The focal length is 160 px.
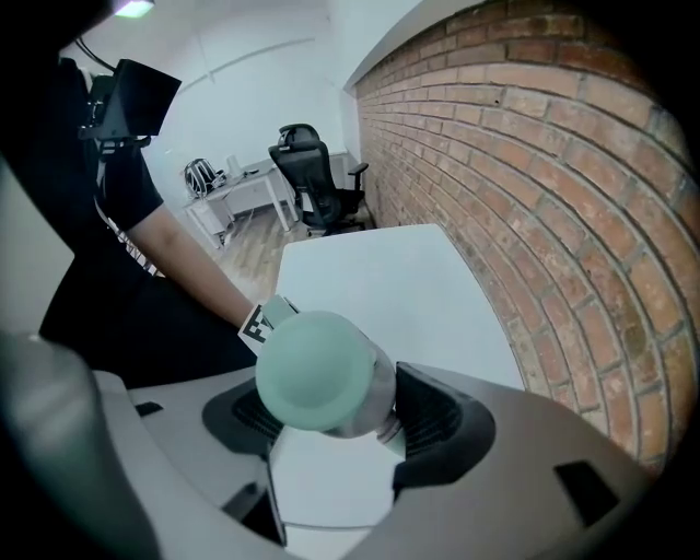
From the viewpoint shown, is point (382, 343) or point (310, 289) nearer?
point (382, 343)

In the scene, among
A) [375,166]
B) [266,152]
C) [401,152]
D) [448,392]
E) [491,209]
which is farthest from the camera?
[266,152]

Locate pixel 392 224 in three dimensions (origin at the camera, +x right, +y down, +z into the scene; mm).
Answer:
(346, -438, 1156)

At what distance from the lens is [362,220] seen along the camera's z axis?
1.824 meters

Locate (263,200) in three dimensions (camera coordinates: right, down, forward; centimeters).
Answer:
(-128.7, -130.9, 227.9)

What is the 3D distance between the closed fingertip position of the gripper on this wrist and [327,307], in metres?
0.319

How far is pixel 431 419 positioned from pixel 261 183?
2828 mm

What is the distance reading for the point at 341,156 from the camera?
1531mm

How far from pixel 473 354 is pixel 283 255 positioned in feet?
2.064

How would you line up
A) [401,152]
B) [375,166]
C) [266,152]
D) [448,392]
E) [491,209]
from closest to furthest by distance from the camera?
[448,392]
[491,209]
[401,152]
[375,166]
[266,152]

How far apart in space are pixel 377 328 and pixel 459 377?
1.024ft

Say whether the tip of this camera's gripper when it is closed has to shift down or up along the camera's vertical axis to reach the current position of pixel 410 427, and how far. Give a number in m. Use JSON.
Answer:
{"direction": "down", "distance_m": 0.040}

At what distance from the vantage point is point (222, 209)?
6.857 ft

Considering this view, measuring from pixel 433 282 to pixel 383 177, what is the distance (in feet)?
3.543

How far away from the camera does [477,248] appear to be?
394mm

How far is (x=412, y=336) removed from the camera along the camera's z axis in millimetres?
354

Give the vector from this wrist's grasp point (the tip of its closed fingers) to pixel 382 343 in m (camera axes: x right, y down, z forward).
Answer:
(0.090, 0.081, 0.247)

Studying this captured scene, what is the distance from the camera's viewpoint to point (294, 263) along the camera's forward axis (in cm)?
53.3

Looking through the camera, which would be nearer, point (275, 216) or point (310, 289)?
point (310, 289)

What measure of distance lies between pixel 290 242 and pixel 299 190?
0.762m

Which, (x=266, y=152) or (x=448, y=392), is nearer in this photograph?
(x=448, y=392)

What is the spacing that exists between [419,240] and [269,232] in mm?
1994

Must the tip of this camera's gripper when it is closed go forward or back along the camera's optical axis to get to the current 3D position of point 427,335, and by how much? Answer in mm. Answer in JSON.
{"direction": "forward", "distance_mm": 244}

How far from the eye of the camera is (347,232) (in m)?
1.689

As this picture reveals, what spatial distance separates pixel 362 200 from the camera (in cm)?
211.5

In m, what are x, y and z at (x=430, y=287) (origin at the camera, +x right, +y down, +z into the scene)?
(0.233, 0.008, 0.423)

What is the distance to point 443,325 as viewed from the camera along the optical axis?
357 mm
